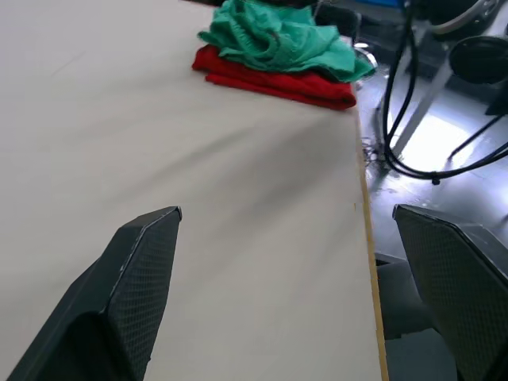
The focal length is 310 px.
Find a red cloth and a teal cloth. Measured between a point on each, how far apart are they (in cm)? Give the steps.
Red cloth: at (307, 87), depth: about 41.2 cm
Teal cloth: at (265, 37), depth: about 40.5 cm
Difference in the image plane: about 8.4 cm
Depth difference = 41.2 - 40.5 = 0.7 cm
Total distance = sqrt(difference in the image plane^2 + depth difference^2) = sqrt(8.4^2 + 0.7^2) = 8.4 cm
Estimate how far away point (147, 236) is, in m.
0.073
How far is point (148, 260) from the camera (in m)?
0.072
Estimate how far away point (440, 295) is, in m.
0.076
